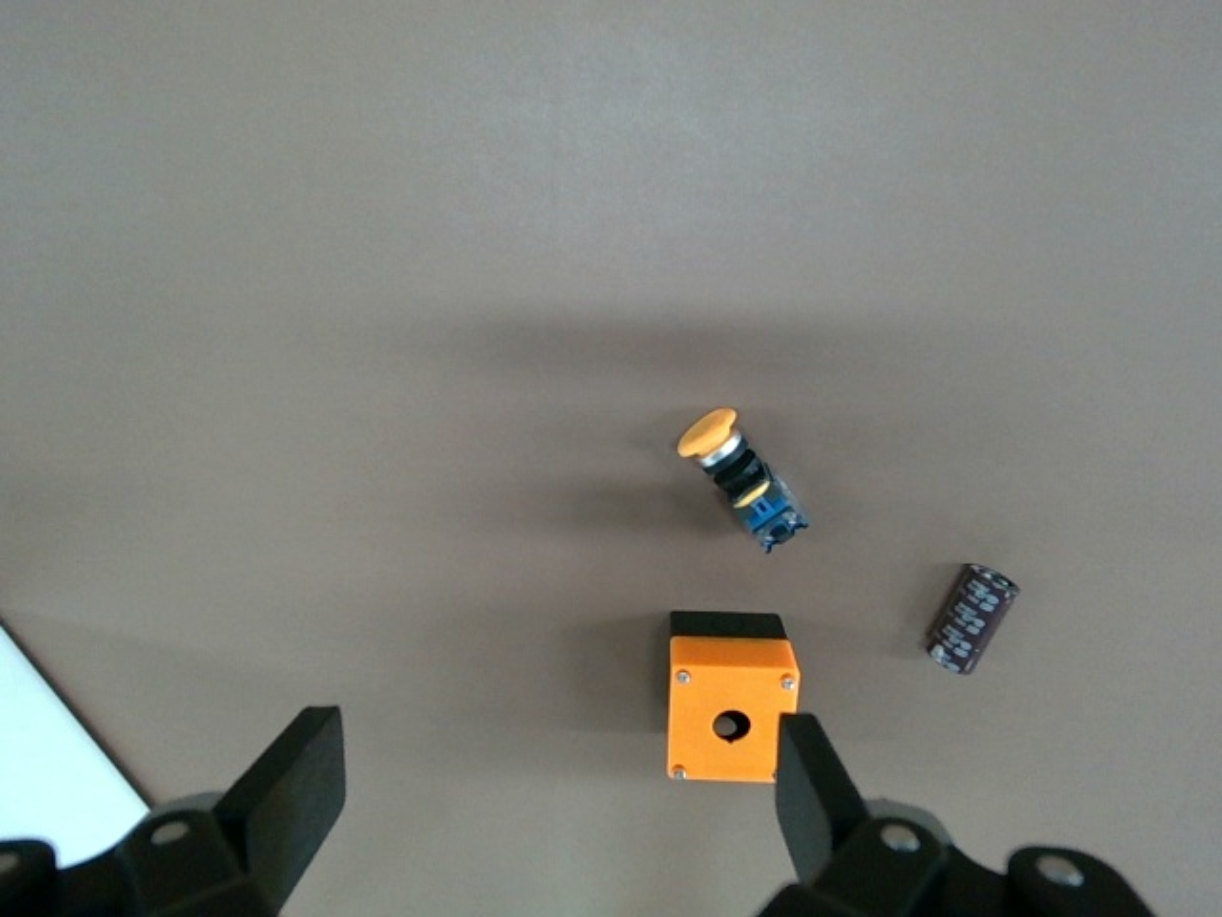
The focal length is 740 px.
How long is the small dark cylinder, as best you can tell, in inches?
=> 2.6 inches
